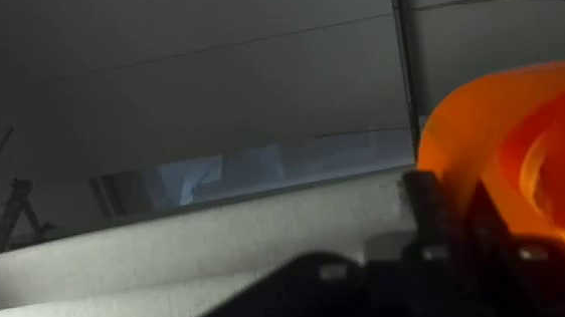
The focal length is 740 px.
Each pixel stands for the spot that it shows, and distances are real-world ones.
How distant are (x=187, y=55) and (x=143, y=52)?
193 mm

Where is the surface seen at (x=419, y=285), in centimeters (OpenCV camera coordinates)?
(2.1, 2.0, 11.5)

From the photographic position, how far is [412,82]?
133.12 inches

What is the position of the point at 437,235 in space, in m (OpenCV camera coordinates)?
(0.028, 0.014, 0.133)

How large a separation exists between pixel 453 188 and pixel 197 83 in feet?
10.66

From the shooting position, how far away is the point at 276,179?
12.171 ft

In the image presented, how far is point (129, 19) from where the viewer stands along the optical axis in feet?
10.40

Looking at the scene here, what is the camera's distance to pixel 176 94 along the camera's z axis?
3.39 metres

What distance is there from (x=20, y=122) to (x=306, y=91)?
132.8 cm

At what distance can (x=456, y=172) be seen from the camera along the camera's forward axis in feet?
0.52

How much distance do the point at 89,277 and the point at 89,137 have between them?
3.601 ft

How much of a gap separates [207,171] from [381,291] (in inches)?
140.52

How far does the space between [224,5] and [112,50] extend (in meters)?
0.55

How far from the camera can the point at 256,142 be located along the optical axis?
355.8 cm

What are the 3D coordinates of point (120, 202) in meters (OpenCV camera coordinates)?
(-0.822, 0.219, 3.785)

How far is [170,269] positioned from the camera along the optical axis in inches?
99.63

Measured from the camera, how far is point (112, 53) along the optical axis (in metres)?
3.26

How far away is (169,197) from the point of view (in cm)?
377.6
